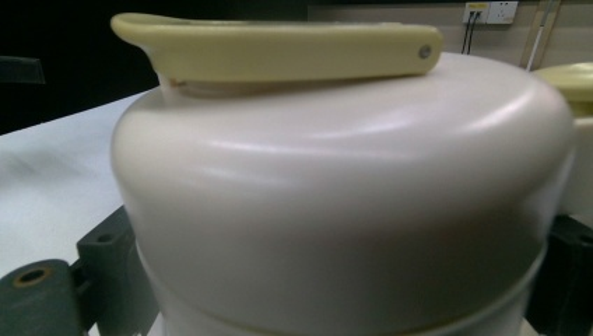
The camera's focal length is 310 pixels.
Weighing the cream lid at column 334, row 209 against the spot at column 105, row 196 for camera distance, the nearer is the cream lid at column 334, row 209.
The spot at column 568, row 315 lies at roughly 66 millimeters from the camera.
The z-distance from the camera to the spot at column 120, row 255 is 64 millimeters.
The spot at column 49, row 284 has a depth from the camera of 57 millimeters.
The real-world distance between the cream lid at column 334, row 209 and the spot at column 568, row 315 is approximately 64 millimeters.
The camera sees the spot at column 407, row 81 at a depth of 61 millimeters.
